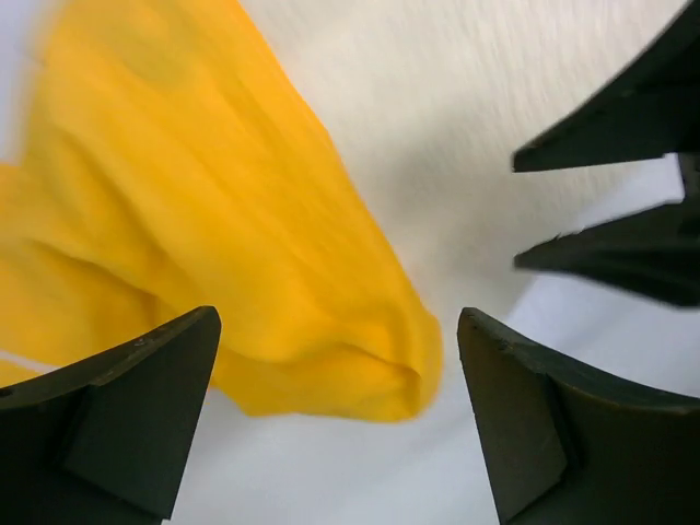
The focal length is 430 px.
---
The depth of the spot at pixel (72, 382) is 8 centimetres.
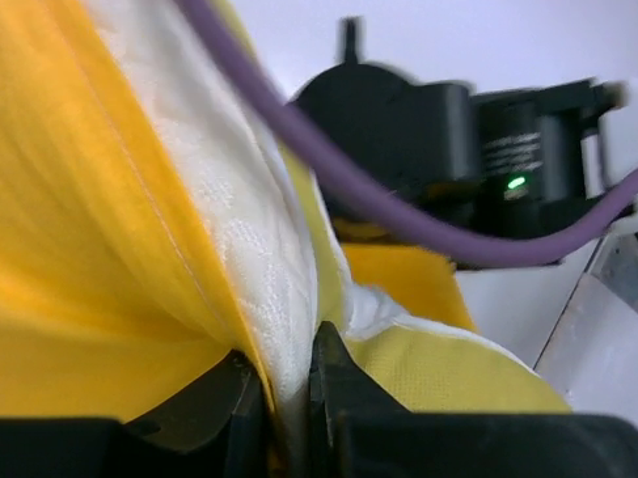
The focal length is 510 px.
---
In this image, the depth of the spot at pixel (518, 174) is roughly 22 centimetres.
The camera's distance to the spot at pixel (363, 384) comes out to 9 centimetres.
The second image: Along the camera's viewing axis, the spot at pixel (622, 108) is 21 centimetres out.
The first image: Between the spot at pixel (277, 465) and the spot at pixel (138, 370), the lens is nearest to the spot at pixel (138, 370).
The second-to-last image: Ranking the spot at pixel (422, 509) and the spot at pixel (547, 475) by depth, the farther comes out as the spot at pixel (422, 509).
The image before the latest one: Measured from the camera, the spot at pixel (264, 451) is 37 centimetres away.
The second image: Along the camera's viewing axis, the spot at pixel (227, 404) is 8 centimetres out.
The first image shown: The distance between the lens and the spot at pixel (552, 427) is 8 centimetres.
